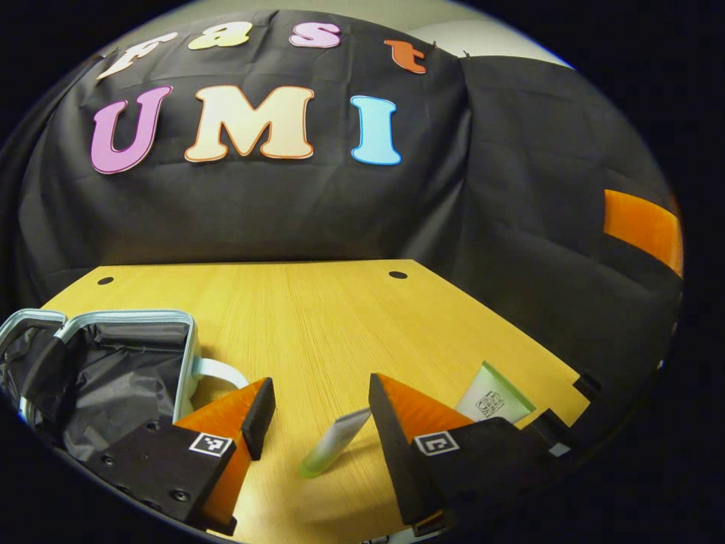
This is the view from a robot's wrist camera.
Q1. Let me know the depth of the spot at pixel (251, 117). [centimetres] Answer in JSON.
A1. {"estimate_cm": 47.6}

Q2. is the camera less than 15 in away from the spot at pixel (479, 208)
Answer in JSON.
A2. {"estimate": false}

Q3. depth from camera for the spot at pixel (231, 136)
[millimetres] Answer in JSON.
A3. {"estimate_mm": 480}

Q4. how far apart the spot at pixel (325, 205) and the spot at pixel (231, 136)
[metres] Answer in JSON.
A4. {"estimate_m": 0.358}

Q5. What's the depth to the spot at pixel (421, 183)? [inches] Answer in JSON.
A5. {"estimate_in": 29.4}

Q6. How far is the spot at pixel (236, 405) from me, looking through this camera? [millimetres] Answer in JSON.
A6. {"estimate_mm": 89}

